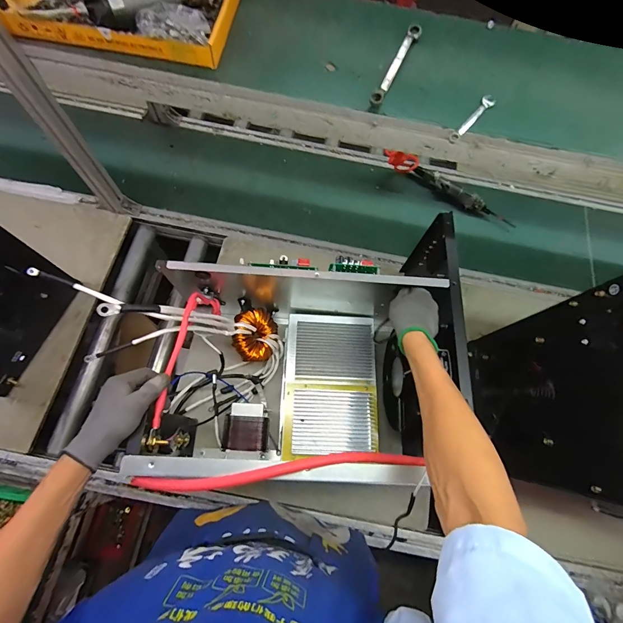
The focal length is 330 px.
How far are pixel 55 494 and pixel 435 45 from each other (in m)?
0.907

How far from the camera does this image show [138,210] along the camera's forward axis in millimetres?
904

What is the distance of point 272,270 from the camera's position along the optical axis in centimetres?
56.1

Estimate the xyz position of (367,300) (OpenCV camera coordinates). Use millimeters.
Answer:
(130, -27, 774)

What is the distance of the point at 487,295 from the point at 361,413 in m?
0.464

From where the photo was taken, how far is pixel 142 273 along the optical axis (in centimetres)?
88.5

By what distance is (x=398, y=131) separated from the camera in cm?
55.3

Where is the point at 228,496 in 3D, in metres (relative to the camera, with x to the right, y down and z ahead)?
(-0.175, 0.390, 0.698)

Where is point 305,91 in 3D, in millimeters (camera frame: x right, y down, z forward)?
(-10, -380, 571)

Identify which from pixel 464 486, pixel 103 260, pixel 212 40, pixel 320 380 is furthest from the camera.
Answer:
pixel 103 260

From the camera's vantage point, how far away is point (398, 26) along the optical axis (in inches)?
23.72

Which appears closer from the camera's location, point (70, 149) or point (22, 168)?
point (70, 149)

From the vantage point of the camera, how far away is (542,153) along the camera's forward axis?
1.798 ft

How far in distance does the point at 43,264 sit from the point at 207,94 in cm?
47.7

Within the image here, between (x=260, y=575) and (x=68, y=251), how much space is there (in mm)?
926

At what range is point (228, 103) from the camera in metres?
0.571

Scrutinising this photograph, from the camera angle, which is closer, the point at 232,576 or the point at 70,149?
the point at 232,576

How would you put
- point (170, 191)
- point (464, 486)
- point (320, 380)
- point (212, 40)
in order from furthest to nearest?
point (170, 191)
point (320, 380)
point (212, 40)
point (464, 486)

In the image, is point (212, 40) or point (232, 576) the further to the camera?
point (212, 40)

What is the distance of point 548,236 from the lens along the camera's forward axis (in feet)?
3.160

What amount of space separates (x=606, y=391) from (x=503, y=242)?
593mm

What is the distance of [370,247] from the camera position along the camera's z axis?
38.02 inches

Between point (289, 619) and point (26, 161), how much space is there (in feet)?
4.411
